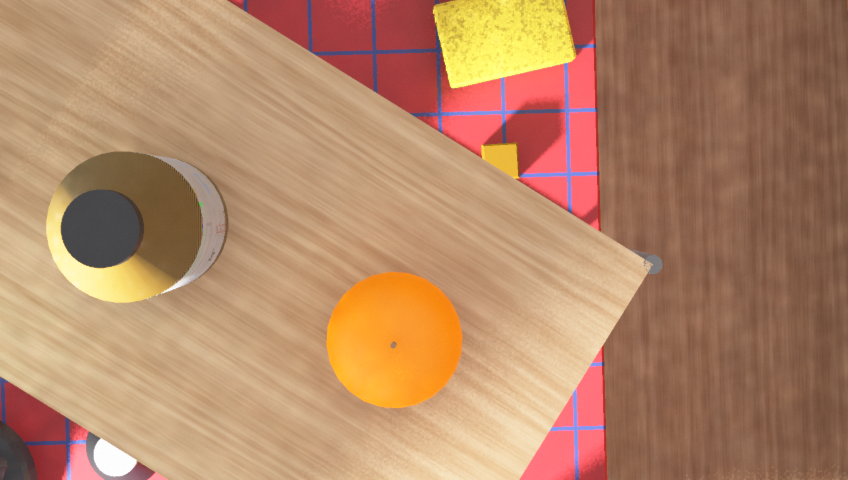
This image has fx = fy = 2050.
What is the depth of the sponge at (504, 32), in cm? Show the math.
Actual size ≈ 9.7 cm
Edge pixels: (441, 47), (567, 18)
Size in the image = √((567 − 441)² + (47 − 18)²) = 129 px
Distance = focal length × actual size ÷ size in the image = 2050 × 9.7 ÷ 129 = 154.1 cm
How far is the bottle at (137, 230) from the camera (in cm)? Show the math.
Actual size ≈ 6.0 cm
Edge pixels: (137, 153), (137, 300)
Size in the image = 300 − 153 = 147 px
Distance = focal length × actual size ÷ size in the image = 2050 × 6.0 ÷ 147 = 83.7 cm
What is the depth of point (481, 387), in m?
0.97
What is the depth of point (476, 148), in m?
1.57
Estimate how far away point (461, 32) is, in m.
1.53
